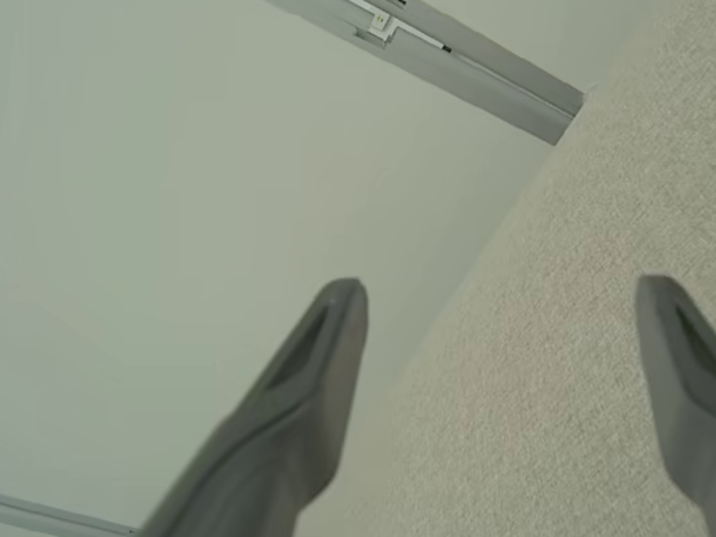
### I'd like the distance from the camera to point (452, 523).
~362 millimeters.

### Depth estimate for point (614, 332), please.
~279 millimeters.

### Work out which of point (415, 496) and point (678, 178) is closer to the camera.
Point (678, 178).

